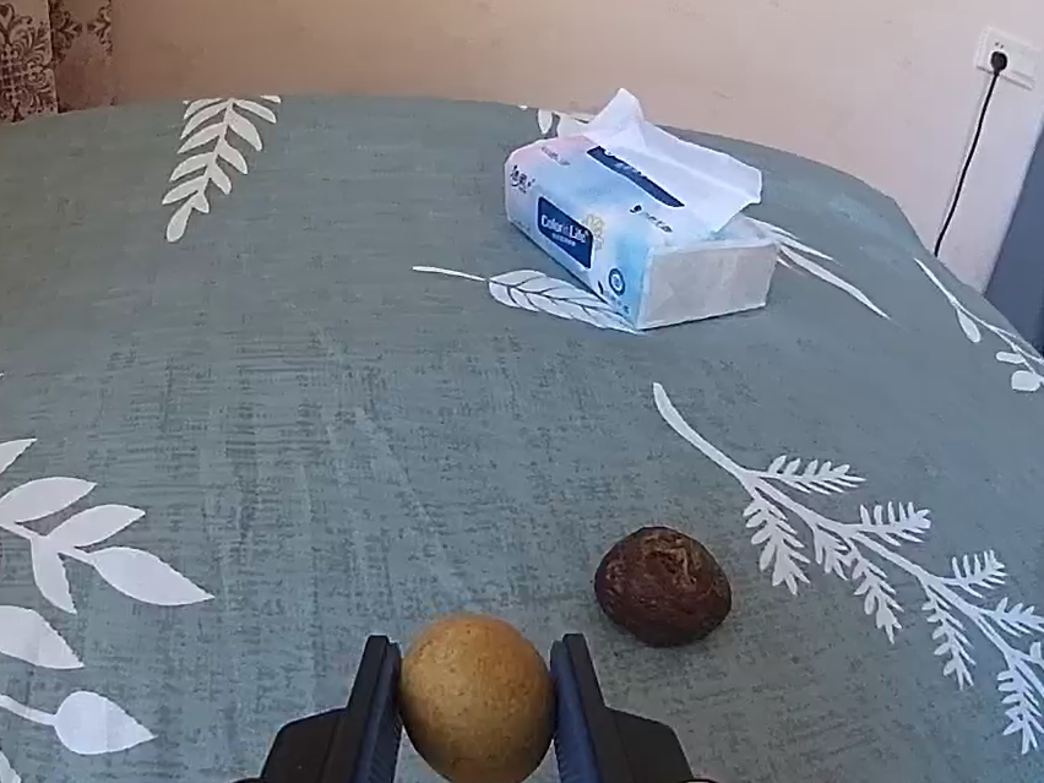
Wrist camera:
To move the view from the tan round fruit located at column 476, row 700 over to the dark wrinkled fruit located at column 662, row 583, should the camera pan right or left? right
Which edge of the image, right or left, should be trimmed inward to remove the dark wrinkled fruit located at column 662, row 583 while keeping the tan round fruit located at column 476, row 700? right
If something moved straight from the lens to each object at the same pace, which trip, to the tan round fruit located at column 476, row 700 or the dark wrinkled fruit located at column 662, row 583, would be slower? the dark wrinkled fruit
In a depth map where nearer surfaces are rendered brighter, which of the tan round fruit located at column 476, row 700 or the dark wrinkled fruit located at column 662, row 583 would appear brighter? the tan round fruit
